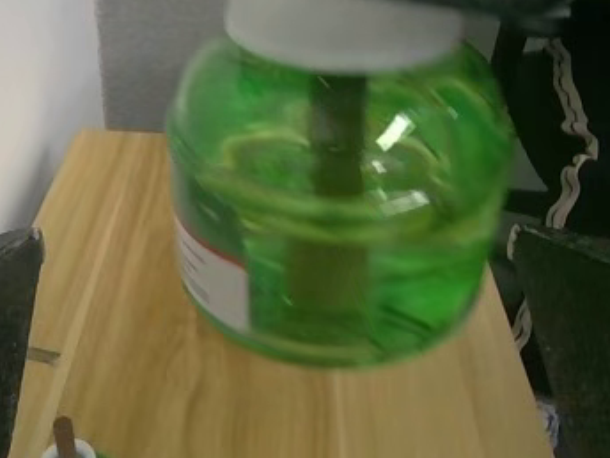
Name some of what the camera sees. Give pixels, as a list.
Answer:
- green liquid bottle (330,212)

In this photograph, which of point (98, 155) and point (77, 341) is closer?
point (77, 341)

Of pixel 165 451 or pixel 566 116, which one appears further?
pixel 566 116

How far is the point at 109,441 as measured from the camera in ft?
1.085

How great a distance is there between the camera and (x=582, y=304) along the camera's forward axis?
9.0cm

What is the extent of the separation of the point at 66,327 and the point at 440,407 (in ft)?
0.662

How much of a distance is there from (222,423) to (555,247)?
276 millimetres

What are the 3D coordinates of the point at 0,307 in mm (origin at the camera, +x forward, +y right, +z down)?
(81, -36, 10)

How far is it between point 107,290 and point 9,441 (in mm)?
325

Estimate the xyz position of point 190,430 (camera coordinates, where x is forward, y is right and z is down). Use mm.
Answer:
(339, -56, 97)

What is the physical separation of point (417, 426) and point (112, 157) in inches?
11.38

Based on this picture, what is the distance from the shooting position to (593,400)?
0.290 feet

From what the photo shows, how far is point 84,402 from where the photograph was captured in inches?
13.57

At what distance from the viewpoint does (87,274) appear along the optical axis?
0.411 metres

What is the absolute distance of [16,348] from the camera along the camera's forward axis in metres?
0.089

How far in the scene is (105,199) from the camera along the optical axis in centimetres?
46.6

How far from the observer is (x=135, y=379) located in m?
0.358
